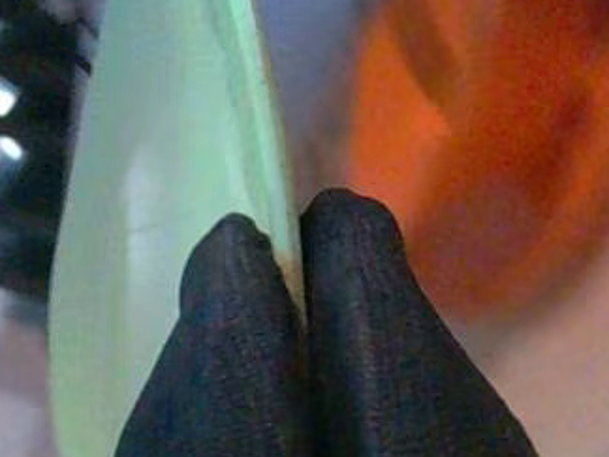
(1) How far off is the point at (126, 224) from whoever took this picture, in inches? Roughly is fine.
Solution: 8 in.
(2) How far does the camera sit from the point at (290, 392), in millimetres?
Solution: 66 mm.
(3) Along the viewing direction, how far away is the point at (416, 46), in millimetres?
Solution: 398 mm.
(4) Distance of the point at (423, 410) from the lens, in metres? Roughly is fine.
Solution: 0.06 m.
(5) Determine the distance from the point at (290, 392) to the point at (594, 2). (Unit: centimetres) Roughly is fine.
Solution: 26 cm.
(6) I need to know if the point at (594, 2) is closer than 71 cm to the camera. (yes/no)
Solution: Yes.
